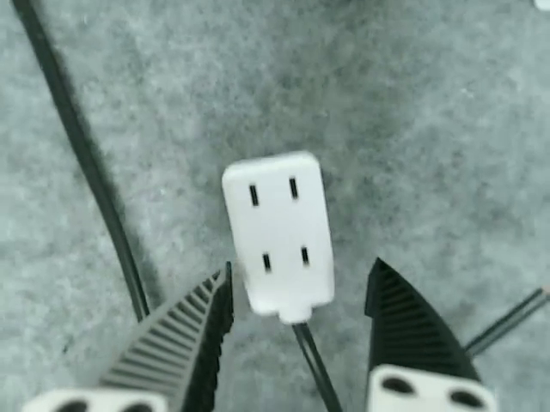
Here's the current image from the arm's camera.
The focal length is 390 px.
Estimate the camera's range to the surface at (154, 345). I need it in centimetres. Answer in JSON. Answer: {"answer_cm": 8.8}
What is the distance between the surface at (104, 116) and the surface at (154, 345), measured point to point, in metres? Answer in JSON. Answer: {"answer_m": 0.080}
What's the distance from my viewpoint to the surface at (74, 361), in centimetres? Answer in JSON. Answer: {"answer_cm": 16.5}
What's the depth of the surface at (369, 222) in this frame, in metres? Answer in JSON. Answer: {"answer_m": 0.145}
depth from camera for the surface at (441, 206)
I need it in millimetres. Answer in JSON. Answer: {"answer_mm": 143}
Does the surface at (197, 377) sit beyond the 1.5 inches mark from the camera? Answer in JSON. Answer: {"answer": true}
